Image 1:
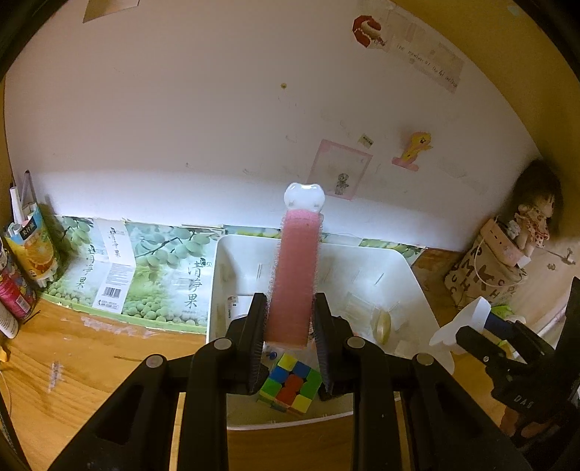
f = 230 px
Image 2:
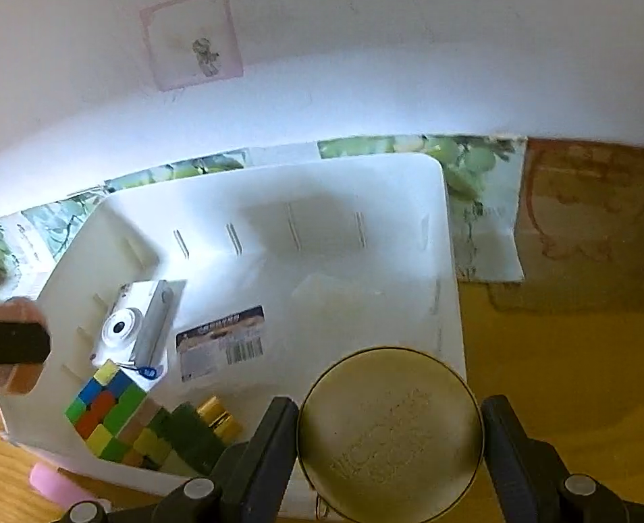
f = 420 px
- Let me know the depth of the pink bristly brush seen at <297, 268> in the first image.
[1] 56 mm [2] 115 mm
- 2
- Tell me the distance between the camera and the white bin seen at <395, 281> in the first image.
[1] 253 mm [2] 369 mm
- 2
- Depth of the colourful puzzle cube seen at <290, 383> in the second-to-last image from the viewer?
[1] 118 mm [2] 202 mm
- 2
